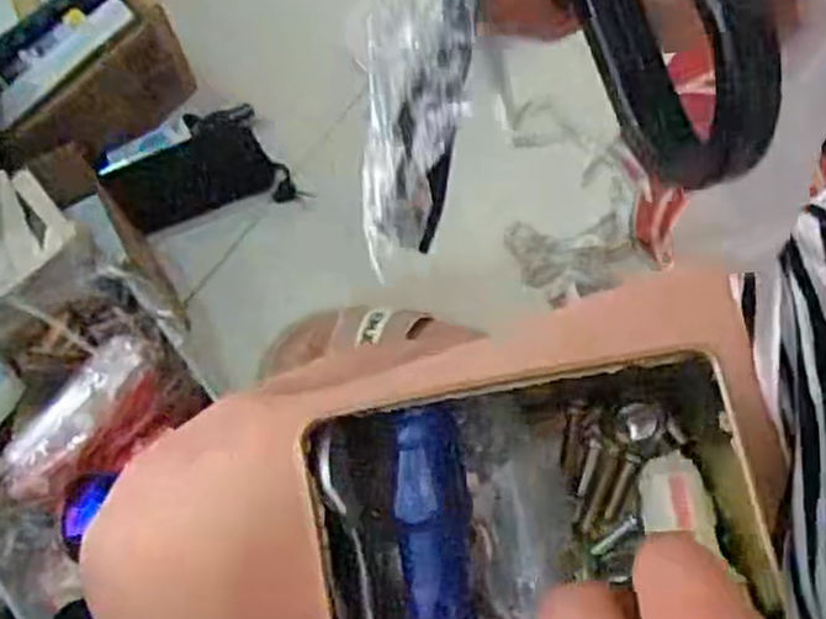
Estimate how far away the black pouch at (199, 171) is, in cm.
78.3
